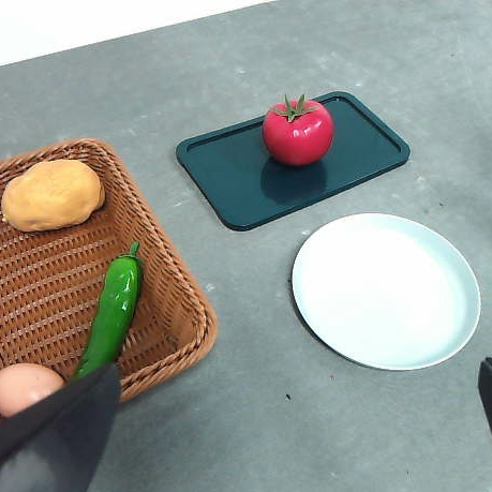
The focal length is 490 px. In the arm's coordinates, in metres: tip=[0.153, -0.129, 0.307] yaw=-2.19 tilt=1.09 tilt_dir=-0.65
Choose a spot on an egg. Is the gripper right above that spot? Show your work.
Egg: at (21, 387)
Spot straight below the gripper: below the image
Error right in the image ≈ -0.198 m
Error up in the image ≈ 0.112 m
Image right, in the arm's axes = (cos(yaw), sin(yaw)) = (cos(-2.19), sin(-2.19)) = (-0.580, -0.814)
Image up, in the arm's axes = (-sin(yaw), cos(yaw)) = (0.814, -0.580)
Move = error right × image right + error up × image up = -0.198 × (-0.580, -0.814) + 0.112 × (0.814, -0.580) = (0.206, 0.096) m
Target = tip + move = (0.153, -0.129) + (0.206, 0.096) = (0.359, -0.033) m
Distance to move = √(0.206² + 0.096²) = 0.227 m
Lined up (within 0.02 m)? 0.227 ≥ 0.02, so no
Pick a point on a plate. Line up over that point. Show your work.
Plate: at (387, 291)
Spot straight below the gripper: below the image
Error right in the image ≈ 0.100 m
Error up in the image ≈ 0.243 m
Image right, in the arm's axes = (cos(yaw), sin(yaw)) = (cos(-2.19), sin(-2.19)) = (-0.580, -0.814)
Image up, in the arm's axes = (-sin(yaw), cos(yaw)) = (0.814, -0.580)
Move = error right × image right + error up × image up = 0.100 × (-0.580, -0.814) + 0.243 × (0.814, -0.580) = (0.140, -0.222) m
Target = tip + move = (0.153, -0.129) + (0.140, -0.222) = (0.293, -0.351) m
Distance to move = √(0.140² + (-0.222)²) = 0.262 m
Lined up before the move (within 0.02 m)? 0.262 ≥ 0.02, so no
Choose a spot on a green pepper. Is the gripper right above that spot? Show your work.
Green pepper: at (113, 311)
Spot straight below the gripper: below the image
Error right in the image ≈ -0.151 m
Error up in the image ≈ 0.186 m
Image right, in the arm's axes = (cos(yaw), sin(yaw)) = (cos(-2.19), sin(-2.19)) = (-0.580, -0.814)
Image up, in the arm's axes = (-sin(yaw), cos(yaw)) = (0.814, -0.580)
Move = error right × image right + error up × image up = -0.151 × (-0.580, -0.814) + 0.186 × (0.814, -0.580) = (0.239, 0.015) m
Target = tip + move = (0.153, -0.129) + (0.239, 0.015) = (0.392, -0.114) m
Distance to move = √(0.239² + 0.015²) = 0.239 m
Lined up (within 0.02 m)? 0.239 ≥ 0.02, so no
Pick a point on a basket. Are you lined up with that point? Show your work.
Basket: at (15, 291)
Spot straight below the gripper: below the image
Error right in the image ≈ -0.255 m
Error up in the image ≈ 0.223 m
Image right, in the arm's axes = (cos(yaw), sin(yaw)) = (cos(-2.19), sin(-2.19)) = (-0.580, -0.814)
Image up, in the arm's axes = (-sin(yaw), cos(yaw)) = (0.814, -0.580)
Move = error right × image right + error up × image up = -0.255 × (-0.580, -0.814) + 0.223 × (0.814, -0.580) = (0.329, 0.078) m
Target = tip + move = (0.153, -0.129) + (0.329, 0.078) = (0.482, -0.051) m
Distance to move = √(0.329² + 0.078²) = 0.338 m
Lined up (within 0.02 m)? 0.338 ≥ 0.02, so no
